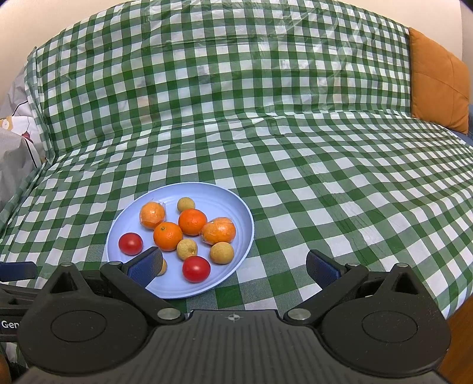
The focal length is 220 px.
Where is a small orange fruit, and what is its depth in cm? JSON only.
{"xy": [219, 229], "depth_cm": 27.0}
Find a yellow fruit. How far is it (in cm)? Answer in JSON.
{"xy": [222, 253], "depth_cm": 25.0}
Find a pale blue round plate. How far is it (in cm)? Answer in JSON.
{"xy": [214, 200], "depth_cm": 34.2}
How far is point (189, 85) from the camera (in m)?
0.572
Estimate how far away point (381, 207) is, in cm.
31.1
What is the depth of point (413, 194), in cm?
33.4
